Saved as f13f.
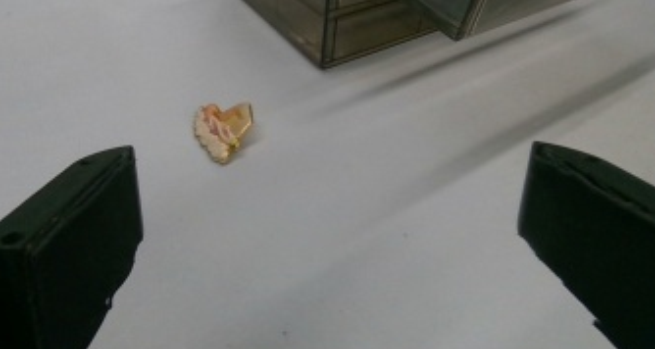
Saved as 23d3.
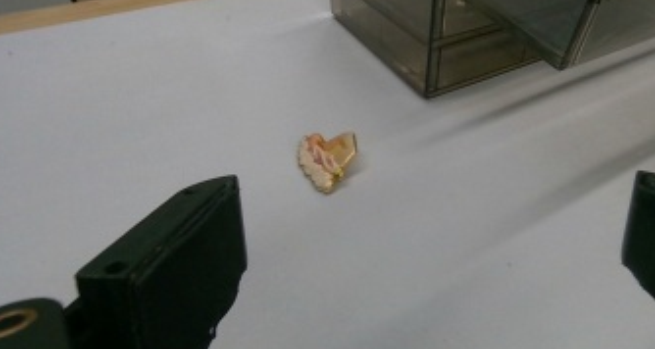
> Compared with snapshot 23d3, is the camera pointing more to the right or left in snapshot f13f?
Right
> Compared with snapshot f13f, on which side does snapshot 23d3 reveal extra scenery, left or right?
Left
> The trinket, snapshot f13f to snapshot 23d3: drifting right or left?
Right
